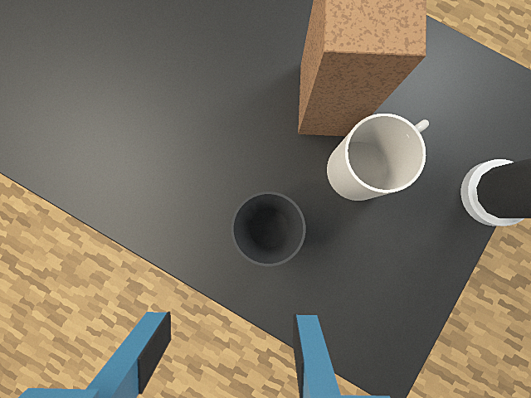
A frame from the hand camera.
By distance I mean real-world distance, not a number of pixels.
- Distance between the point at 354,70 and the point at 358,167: 207 millimetres
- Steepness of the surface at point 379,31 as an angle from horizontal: 0°
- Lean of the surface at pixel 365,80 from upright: 0°
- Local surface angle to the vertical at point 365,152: 90°
